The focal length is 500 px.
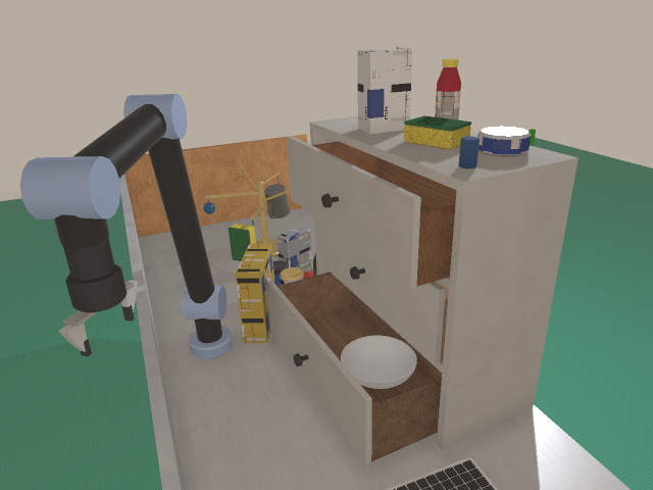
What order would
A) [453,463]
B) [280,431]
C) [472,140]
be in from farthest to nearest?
[280,431] > [453,463] > [472,140]

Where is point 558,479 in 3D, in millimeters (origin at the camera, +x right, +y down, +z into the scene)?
(406, 410, 872)

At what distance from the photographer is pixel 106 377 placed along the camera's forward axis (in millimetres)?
2417

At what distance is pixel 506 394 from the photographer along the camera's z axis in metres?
0.966

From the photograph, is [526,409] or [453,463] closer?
[453,463]

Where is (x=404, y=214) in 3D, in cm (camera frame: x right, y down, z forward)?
(11.7, -4.5, 75.0)

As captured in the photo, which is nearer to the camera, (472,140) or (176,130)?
(472,140)

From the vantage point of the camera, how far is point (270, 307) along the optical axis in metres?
1.238

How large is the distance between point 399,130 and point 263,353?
62.1 centimetres

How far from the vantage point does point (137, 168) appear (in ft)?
5.954

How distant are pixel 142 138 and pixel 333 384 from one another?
21.90 inches

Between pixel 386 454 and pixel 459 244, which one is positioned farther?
pixel 386 454

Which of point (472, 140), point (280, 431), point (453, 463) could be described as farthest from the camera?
point (280, 431)

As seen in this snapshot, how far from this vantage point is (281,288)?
1245mm

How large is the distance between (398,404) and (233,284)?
2.655 feet

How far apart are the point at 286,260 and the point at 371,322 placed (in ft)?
1.050

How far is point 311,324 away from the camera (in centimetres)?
130.0

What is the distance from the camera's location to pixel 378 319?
4.087 ft

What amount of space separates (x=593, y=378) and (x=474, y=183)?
6.544 ft

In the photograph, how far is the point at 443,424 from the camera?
91.3cm

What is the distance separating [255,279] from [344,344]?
0.880 ft

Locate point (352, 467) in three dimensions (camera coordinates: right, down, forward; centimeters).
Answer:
(4.8, 40.6, 91.1)

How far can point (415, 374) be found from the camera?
1107 mm
